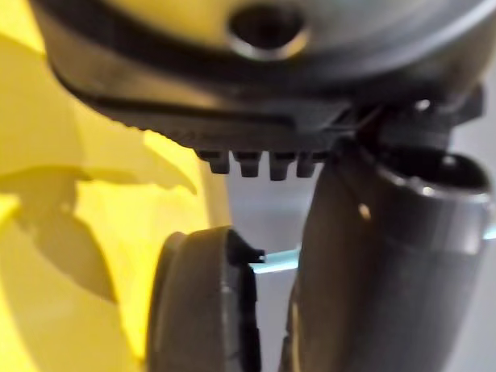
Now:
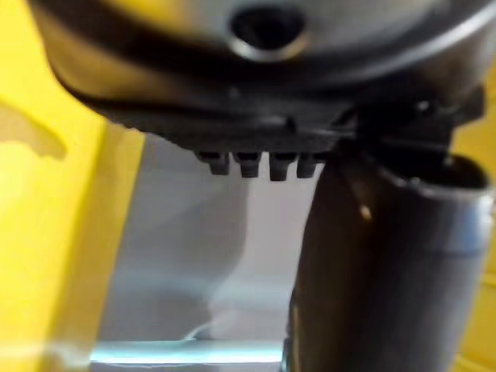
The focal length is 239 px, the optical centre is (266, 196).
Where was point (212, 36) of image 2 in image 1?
moved
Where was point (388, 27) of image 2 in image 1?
moved
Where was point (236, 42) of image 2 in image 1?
moved
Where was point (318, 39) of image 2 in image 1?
moved
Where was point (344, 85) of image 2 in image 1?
on the gripper
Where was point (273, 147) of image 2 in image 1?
on the gripper
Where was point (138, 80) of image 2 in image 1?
moved
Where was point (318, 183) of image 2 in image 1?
on the gripper
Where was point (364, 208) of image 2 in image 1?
on the gripper
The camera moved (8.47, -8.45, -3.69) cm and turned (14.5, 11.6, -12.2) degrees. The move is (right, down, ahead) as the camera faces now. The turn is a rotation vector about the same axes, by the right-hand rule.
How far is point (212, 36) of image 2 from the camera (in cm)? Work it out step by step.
Match in image 1: it moved, so can't triangulate
Depth ≈ 4.0 cm
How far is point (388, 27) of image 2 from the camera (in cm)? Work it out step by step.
Match in image 1: it moved, so can't triangulate
Depth ≈ 3.8 cm
